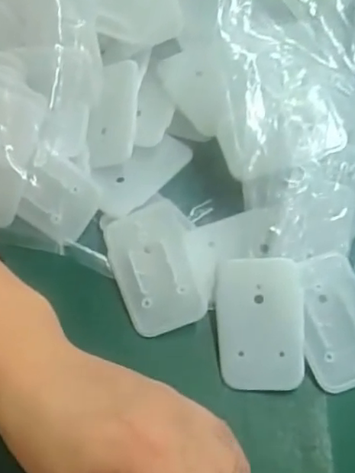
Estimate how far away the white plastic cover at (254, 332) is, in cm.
31.5
